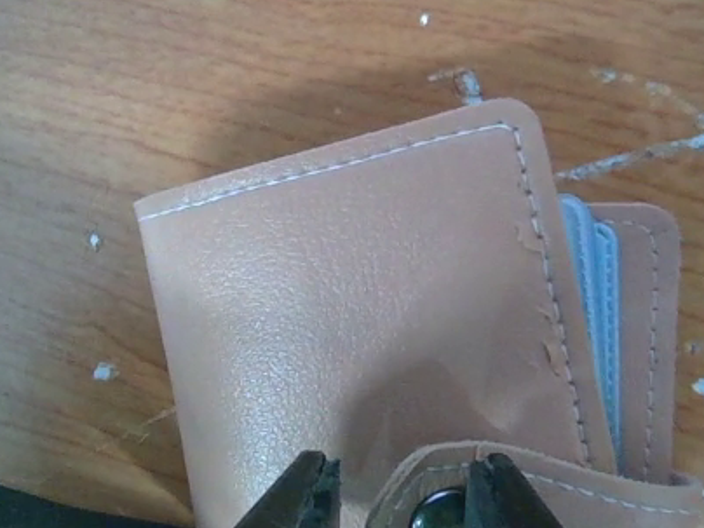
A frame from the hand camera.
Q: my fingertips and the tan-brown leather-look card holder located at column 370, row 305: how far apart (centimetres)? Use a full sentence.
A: From the end effector fingertips to the tan-brown leather-look card holder located at column 370, row 305 it is 2.5 centimetres.
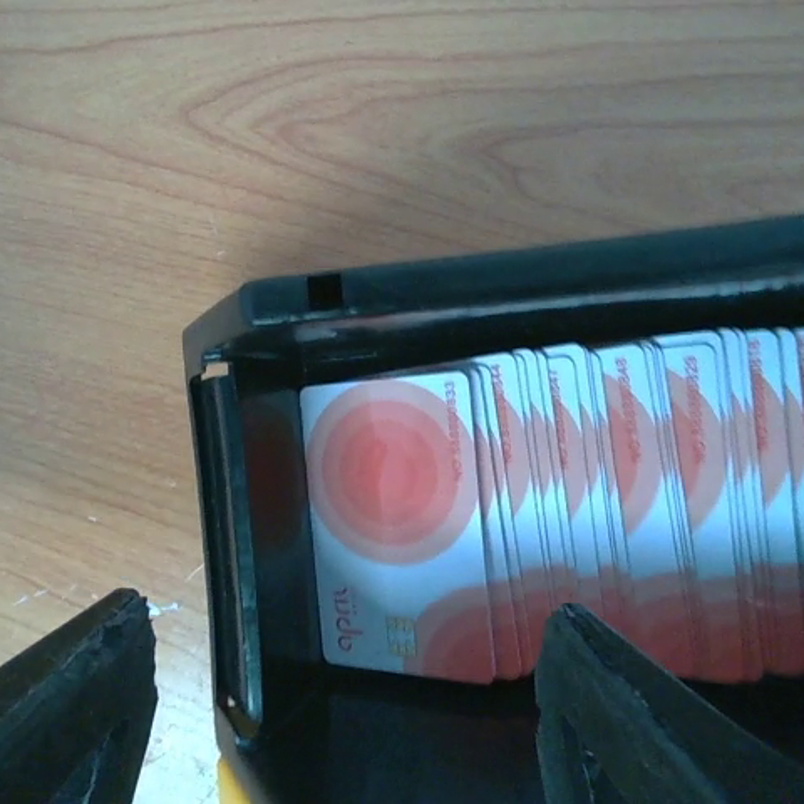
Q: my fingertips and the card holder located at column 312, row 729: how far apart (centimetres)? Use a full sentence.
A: From the end effector fingertips to the card holder located at column 312, row 729 it is 9.4 centimetres.
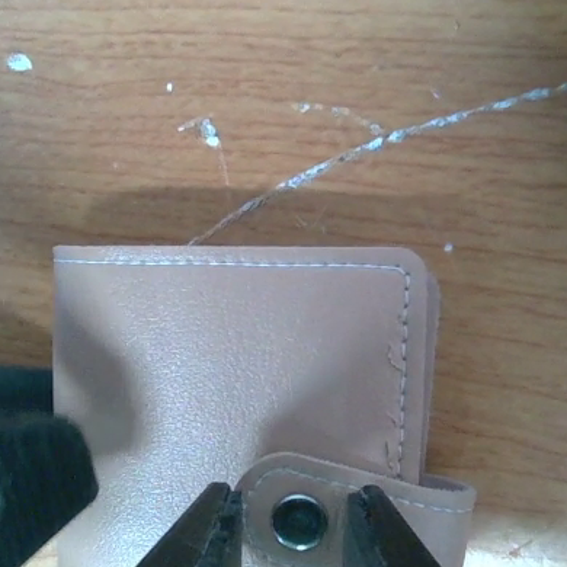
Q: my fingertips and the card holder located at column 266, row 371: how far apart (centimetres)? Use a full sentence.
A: From the end effector fingertips to the card holder located at column 266, row 371 it is 2.4 centimetres.
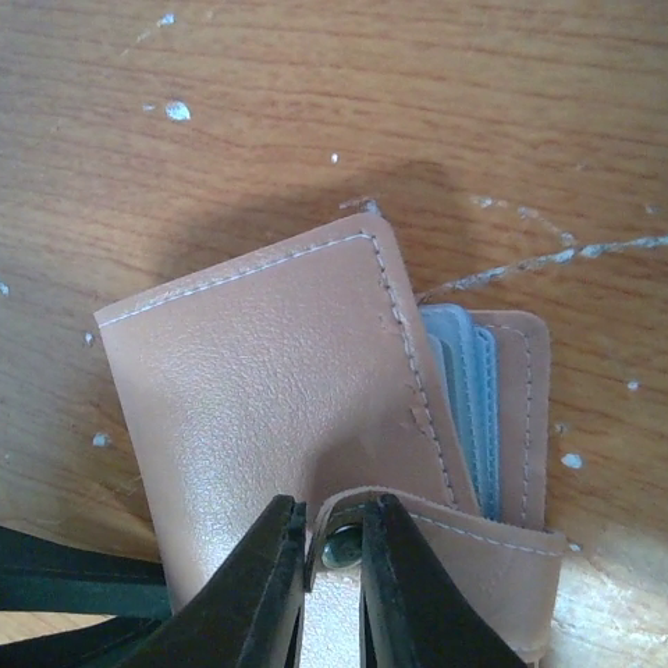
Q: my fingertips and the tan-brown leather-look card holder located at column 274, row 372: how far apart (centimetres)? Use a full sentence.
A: From the end effector fingertips to the tan-brown leather-look card holder located at column 274, row 372 it is 2.8 centimetres.
